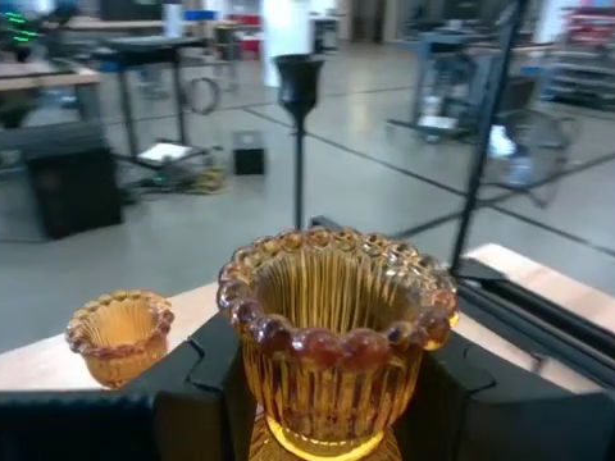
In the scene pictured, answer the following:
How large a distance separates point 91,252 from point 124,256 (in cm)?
20.3

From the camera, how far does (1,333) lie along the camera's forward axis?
166.3 cm

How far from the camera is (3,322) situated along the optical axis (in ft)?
5.64

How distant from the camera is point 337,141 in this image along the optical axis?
4.10 metres

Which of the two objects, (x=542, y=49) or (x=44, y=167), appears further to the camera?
(x=542, y=49)

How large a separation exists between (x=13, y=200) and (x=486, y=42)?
4.21m

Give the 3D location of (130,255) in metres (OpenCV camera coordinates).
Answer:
(-1.002, 0.141, 2.269)

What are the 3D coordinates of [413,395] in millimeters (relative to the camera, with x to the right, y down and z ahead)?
(19, 30, 76)

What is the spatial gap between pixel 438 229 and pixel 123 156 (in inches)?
94.32

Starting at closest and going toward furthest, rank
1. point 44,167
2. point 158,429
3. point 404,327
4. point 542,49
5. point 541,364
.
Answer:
point 158,429
point 404,327
point 541,364
point 44,167
point 542,49

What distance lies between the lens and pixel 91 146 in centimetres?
240.8

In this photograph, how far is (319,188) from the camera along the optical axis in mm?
3109

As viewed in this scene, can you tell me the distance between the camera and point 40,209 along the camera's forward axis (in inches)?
92.20

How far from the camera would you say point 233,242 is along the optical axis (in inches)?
95.66

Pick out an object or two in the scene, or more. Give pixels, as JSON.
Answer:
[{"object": "amber glass candle stick holder", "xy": [332, 333]}]

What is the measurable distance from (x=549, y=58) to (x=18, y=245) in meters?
4.74

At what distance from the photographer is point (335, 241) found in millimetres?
93

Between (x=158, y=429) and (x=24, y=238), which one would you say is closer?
(x=158, y=429)
